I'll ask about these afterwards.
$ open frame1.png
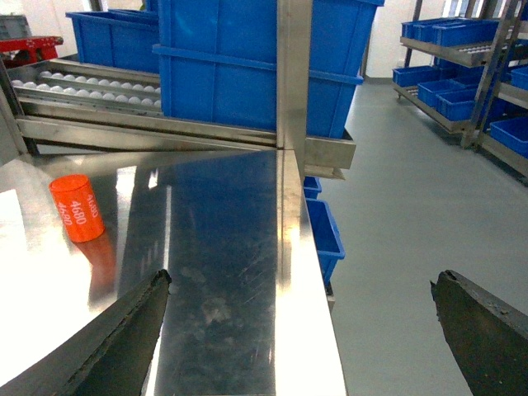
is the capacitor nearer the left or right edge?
left
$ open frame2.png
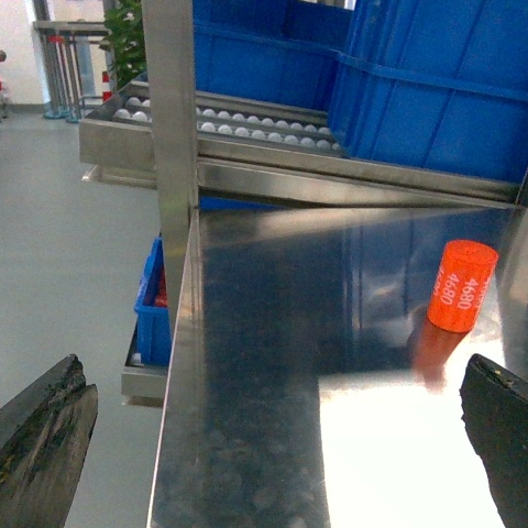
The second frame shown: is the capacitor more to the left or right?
right
